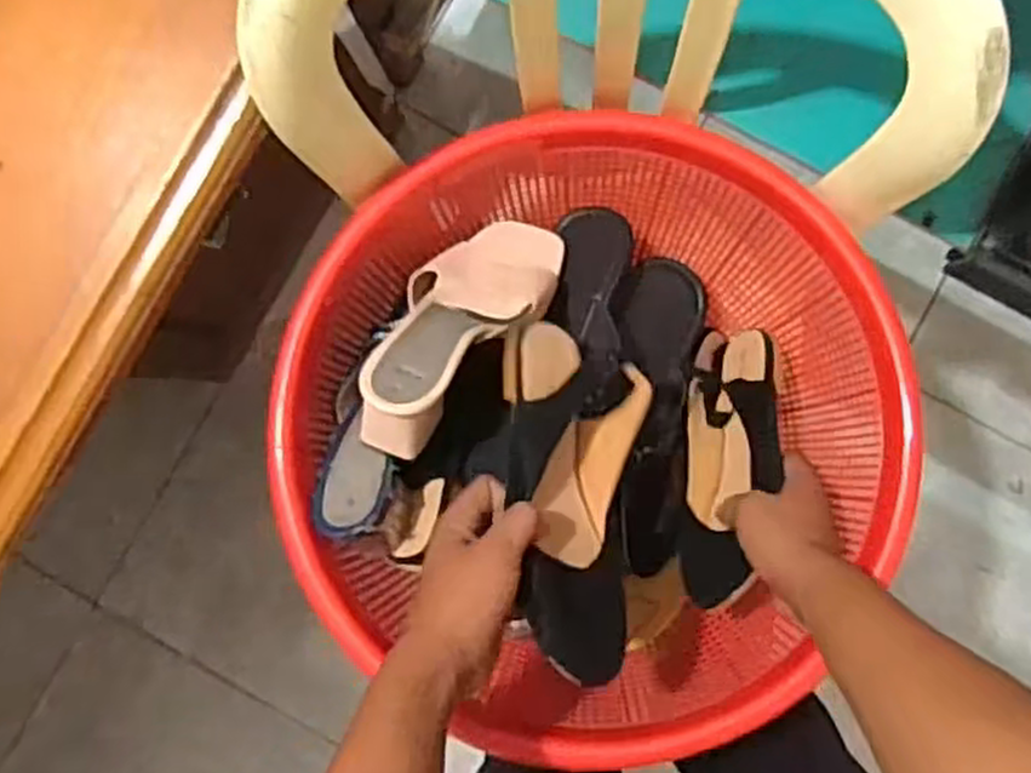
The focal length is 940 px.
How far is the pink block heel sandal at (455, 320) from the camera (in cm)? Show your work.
Opposite edges: (552, 231), (363, 442)
Actual size ~ 21.6 cm
Size in pixels = sqrt((552 - 363)**2 + (442 - 231)**2) = 283 px
Depth = focal length * actual size / size in pixels = 940 * 21.6 / 283 = 71.7 cm
